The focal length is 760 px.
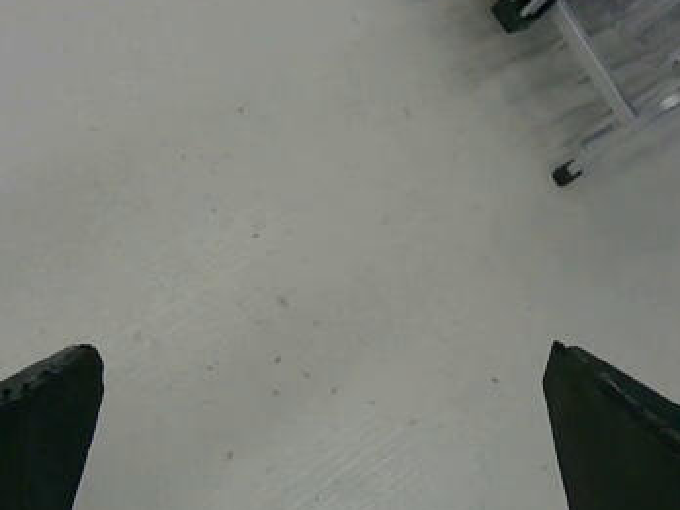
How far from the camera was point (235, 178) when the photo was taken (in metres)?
0.390

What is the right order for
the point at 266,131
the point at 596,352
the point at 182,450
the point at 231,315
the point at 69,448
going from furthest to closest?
1. the point at 596,352
2. the point at 266,131
3. the point at 231,315
4. the point at 182,450
5. the point at 69,448

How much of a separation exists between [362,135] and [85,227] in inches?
6.32

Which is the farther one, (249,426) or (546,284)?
(546,284)

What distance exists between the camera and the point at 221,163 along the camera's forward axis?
1.279 ft

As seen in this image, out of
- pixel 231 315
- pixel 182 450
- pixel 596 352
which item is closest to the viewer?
pixel 182 450

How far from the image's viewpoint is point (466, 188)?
0.446 m

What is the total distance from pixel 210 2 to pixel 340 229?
0.144 metres

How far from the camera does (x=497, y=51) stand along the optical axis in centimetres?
49.3

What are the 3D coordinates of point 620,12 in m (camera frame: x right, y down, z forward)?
(0.154, -0.133, 0.415)

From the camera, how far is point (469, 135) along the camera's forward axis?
461 mm

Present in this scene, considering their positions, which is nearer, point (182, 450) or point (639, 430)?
point (639, 430)

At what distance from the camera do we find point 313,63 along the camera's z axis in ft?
1.421

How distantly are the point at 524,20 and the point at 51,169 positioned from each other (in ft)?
0.873

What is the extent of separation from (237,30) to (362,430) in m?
0.225

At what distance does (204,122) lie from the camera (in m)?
0.394

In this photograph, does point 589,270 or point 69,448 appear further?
point 589,270

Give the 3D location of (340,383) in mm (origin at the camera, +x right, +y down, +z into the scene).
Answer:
(1, 64, 376)

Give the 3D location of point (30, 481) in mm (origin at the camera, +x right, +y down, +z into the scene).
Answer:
(-47, 34, 116)

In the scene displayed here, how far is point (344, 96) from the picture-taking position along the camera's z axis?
1.424ft

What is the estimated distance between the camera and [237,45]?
1.367 feet

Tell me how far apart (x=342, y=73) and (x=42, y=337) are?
220 mm

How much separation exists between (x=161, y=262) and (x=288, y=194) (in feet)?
0.254
